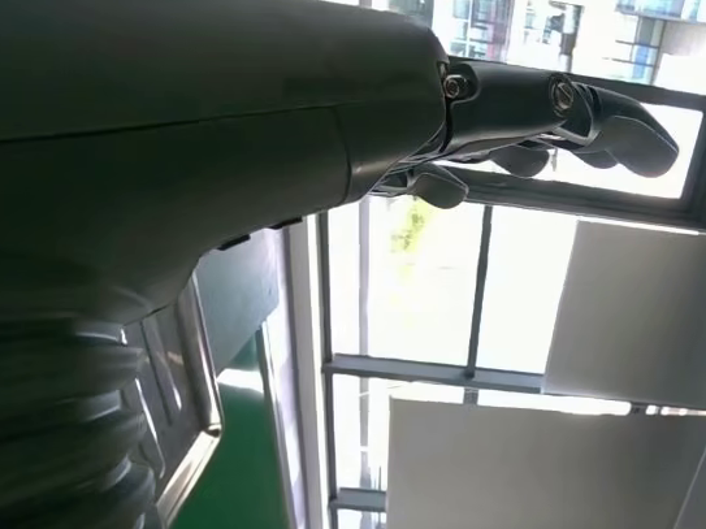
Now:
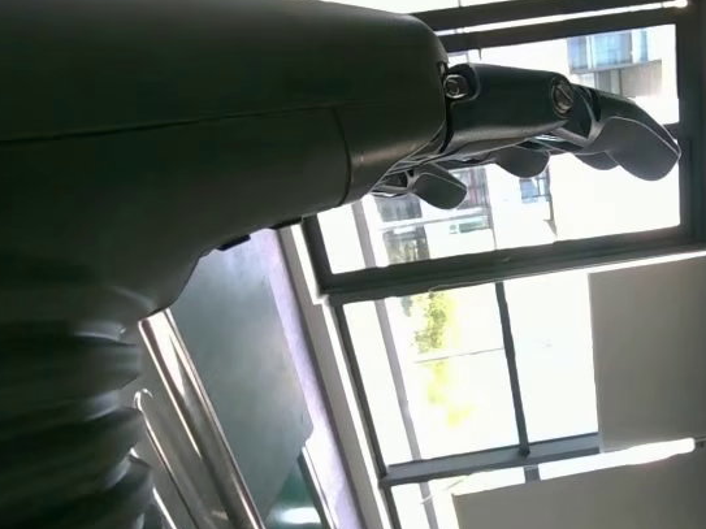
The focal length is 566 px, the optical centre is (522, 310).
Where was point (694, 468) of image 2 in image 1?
[623, 431]
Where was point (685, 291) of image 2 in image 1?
[667, 266]
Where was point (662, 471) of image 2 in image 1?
[593, 426]
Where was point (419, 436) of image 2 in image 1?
[370, 332]
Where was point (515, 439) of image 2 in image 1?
[463, 361]
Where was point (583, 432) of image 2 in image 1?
[529, 370]
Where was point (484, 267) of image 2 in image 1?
[477, 185]
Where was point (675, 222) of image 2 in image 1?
[675, 195]
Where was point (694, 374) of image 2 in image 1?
[650, 345]
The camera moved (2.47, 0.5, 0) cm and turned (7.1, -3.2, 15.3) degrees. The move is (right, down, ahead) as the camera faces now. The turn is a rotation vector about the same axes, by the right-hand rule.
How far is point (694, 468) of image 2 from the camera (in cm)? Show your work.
In image 1: (623, 431)
Lens distortion: small
With the camera's turn undone = (623, 431) rotated by (-7.1, 3.2, -15.3) degrees = (699, 471)
Parallax in x = 699 - 694 = 5 px, too small to triangulate
Depth by eye: about 309.6 cm
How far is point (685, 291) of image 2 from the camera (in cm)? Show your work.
In image 1: (667, 266)
Lens distortion: small
With the camera's turn undone = (667, 266) rotated by (-7.1, 3.2, -15.3) degrees = (692, 294)
Parallax in x = 692 - 685 = 7 px, too small to triangulate
Depth by eye: about 270.2 cm
